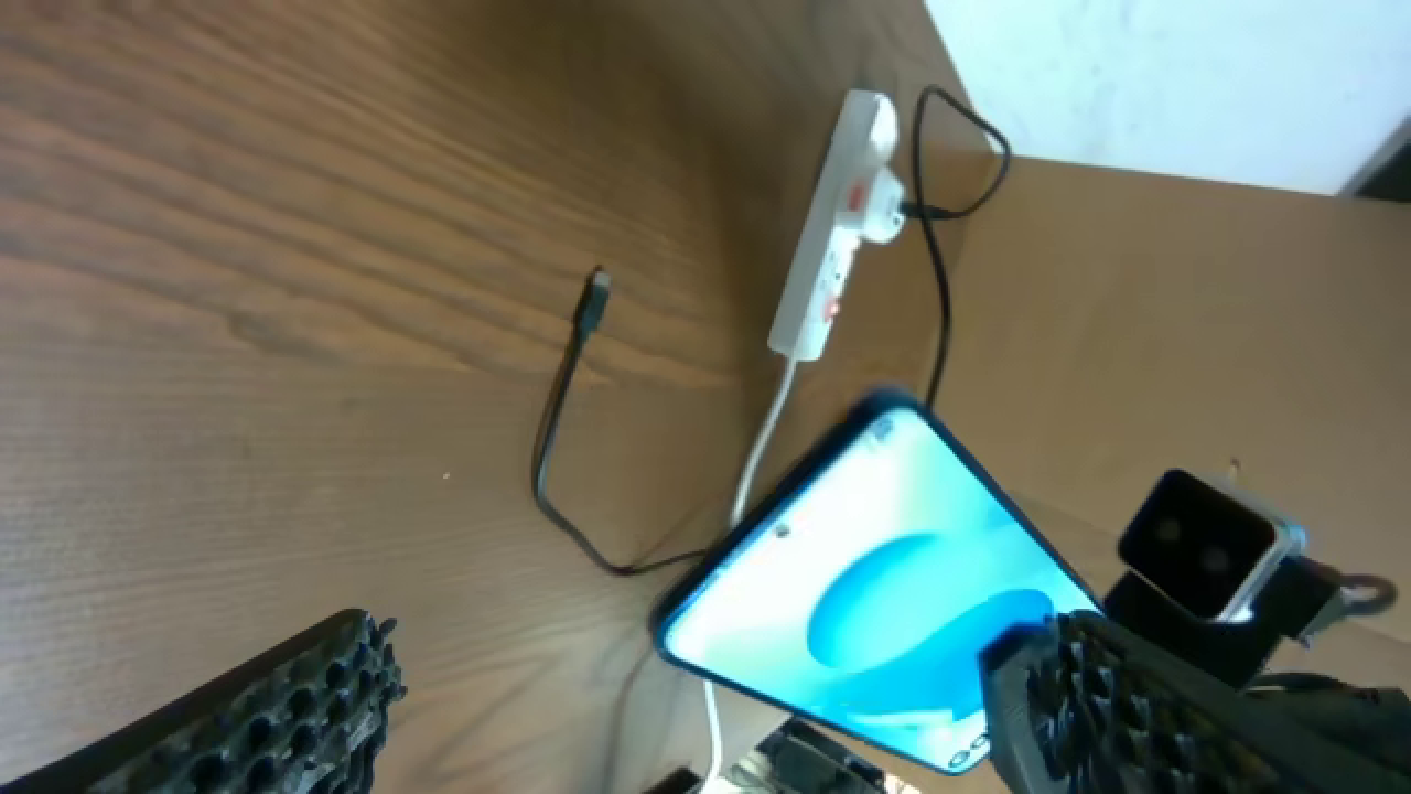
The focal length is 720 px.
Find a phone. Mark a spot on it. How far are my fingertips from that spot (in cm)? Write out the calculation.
Where the fingertips would meet: at (703, 651), depth ≈ 9.5 cm
Phone: at (841, 609), depth ≈ 16.1 cm
Forward = object depth - fingertip depth = 16.1 - 9.5 = 6.6 cm
Right of the fingertips ≈ 3.0 cm
Down from the fingertips ≈ 1.4 cm
Distance = sqrt(forward^2 + right^2 + down^2) = sqrt(6.6^2 + 3.0^2 + 1.4^2) = 7.4 cm
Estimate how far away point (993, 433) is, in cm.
93.2
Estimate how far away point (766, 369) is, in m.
0.570
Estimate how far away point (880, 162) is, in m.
0.538
